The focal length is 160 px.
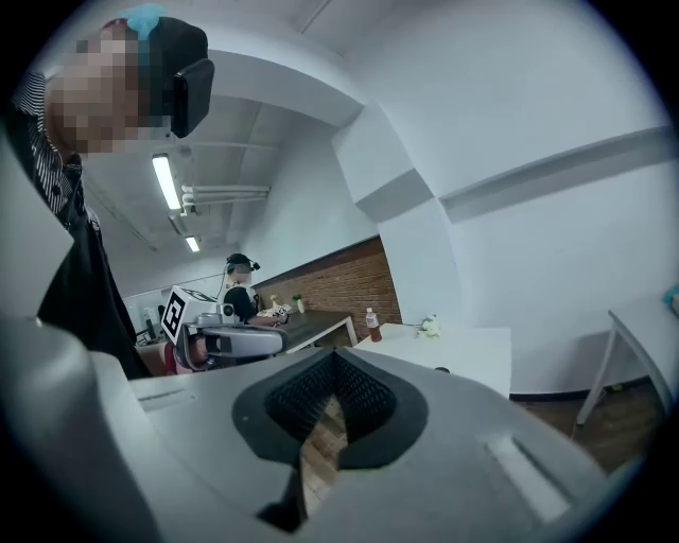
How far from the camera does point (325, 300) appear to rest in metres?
1.507

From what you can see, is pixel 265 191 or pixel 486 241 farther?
pixel 265 191

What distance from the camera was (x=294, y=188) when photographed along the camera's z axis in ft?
4.436

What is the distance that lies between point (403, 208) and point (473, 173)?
32.5 cm

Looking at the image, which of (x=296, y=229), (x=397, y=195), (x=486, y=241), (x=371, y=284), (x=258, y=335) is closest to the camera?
(x=258, y=335)

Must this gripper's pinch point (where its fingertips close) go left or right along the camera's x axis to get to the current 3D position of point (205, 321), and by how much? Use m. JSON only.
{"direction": "left", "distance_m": 0.157}

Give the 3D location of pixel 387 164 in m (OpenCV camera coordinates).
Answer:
(0.196, -0.431, 0.583)

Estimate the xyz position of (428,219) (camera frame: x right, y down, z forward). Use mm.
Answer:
(374, -213, 620)

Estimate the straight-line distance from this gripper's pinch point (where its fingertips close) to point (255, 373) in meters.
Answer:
0.055

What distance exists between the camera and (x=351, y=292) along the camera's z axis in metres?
1.235

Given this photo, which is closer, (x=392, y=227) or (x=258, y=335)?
(x=258, y=335)

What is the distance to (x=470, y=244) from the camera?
52.9 centimetres

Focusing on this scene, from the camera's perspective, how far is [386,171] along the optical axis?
59.6 centimetres

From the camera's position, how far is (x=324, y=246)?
4.028ft

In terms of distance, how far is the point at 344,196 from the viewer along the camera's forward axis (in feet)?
3.264

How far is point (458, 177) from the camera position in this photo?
0.479m

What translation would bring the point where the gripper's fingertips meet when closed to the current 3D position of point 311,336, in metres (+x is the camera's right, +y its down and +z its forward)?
(-0.197, 0.427, 0.967)

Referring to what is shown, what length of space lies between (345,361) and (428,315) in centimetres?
77.4

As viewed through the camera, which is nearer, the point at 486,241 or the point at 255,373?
the point at 255,373

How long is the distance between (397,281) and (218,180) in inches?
87.73

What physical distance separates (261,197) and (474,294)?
7.202ft

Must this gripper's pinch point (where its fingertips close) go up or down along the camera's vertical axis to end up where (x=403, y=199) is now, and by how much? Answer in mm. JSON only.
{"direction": "up", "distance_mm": 356}

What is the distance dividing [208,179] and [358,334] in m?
2.343

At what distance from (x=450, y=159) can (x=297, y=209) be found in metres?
1.213

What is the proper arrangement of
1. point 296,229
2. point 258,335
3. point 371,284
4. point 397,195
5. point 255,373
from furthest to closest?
point 296,229 → point 371,284 → point 397,195 → point 258,335 → point 255,373

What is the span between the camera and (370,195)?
689 mm

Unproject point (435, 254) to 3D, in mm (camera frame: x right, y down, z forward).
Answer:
(410, -64, 631)
